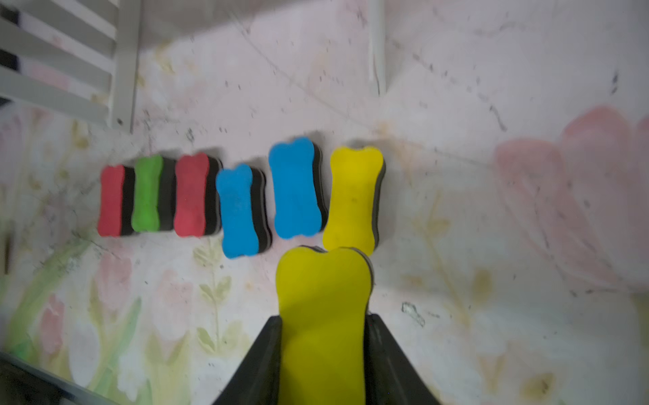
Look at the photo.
the blue eraser at <294, 158> overall length: 67 millimeters.
Euclidean distance the red eraser at <194, 221> to the blue eraser at <294, 158>: 107 millimeters.
the blue eraser at <294, 158> width, estimated: 37 millimeters.
